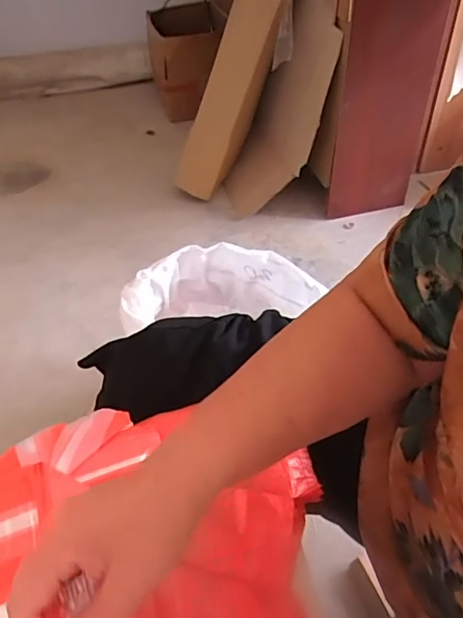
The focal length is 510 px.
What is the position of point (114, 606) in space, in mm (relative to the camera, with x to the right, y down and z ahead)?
(-64, 163, 277)

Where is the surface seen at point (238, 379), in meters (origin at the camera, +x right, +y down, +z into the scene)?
(0.005, 0.052, 0.383)

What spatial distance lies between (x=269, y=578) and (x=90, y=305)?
968 mm

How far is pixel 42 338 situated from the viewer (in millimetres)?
1175

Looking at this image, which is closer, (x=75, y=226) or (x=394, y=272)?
(x=394, y=272)

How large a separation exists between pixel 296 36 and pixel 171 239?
578 millimetres

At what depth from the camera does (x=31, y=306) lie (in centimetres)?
124.9

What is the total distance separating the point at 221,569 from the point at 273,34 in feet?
3.774

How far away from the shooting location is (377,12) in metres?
1.092

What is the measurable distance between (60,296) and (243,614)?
1.039 meters

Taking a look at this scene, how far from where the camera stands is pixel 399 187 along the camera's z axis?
1448 millimetres

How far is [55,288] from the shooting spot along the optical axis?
1.309 m

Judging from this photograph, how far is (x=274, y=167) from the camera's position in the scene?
4.559 ft

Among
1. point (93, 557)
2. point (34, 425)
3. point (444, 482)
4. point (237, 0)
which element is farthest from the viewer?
point (237, 0)

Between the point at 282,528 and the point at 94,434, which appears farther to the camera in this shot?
the point at 94,434

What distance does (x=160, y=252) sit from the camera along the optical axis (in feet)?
4.676

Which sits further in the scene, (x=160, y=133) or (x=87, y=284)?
(x=160, y=133)

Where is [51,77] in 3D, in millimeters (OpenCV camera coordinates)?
(-697, -892, 1959)

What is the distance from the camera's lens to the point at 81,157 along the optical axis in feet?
5.960

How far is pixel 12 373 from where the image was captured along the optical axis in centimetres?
108.1

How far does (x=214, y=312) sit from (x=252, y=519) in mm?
644

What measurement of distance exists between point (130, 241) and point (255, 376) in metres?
1.124

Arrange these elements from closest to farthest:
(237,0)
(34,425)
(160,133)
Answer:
(34,425)
(237,0)
(160,133)
